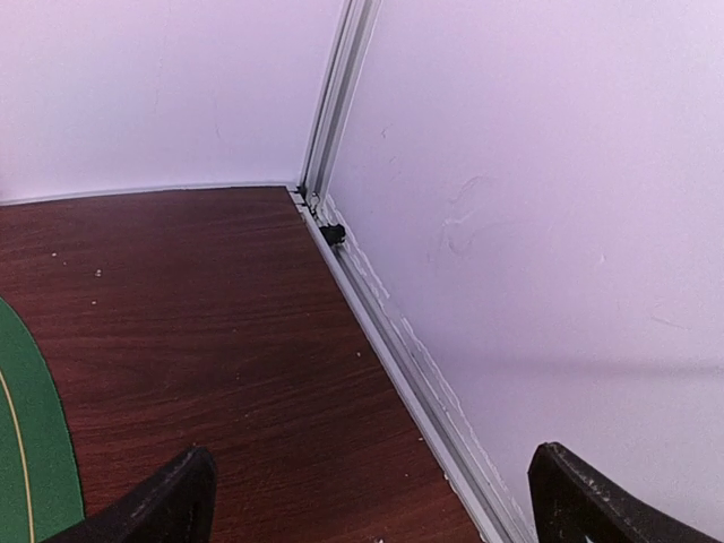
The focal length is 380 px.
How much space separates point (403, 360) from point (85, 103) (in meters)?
0.42

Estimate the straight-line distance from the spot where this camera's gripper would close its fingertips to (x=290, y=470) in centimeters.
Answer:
15.4

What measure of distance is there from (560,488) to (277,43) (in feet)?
1.49

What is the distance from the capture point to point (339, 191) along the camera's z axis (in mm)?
482

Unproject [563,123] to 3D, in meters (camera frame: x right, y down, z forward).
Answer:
(0.124, -0.092, 0.209)

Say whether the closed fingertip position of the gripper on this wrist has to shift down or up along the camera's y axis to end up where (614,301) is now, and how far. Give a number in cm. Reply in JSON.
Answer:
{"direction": "up", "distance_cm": 3.5}

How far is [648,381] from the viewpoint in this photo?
0.568ft

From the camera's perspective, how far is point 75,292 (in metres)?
0.26

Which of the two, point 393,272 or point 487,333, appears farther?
point 393,272

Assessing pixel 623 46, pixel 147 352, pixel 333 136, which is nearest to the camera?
pixel 623 46

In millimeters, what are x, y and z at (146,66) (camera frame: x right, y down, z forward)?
(-232, -213, 319)

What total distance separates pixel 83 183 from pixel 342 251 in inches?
13.01

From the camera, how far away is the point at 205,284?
0.31m

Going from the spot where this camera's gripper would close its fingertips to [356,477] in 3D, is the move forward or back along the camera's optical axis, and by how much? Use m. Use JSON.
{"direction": "forward", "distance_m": 0.134}

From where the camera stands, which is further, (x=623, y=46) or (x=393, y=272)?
(x=393, y=272)

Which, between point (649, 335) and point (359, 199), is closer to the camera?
point (649, 335)

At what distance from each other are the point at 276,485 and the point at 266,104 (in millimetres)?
397

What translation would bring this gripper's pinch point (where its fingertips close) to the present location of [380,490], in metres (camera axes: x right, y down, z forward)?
(0.007, 0.090, 0.131)

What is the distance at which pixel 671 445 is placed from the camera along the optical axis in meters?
0.16

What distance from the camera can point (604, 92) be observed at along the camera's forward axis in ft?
0.59

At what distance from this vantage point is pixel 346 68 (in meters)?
0.41

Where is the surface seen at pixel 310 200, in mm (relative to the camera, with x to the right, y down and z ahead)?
(-75, -90, 499)

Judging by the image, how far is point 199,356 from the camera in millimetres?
260

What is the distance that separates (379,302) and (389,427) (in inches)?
6.33

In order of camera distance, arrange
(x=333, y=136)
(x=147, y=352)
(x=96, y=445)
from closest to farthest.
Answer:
(x=96, y=445)
(x=147, y=352)
(x=333, y=136)

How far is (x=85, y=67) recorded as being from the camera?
0.28 meters

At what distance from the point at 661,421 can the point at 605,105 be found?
0.611ft
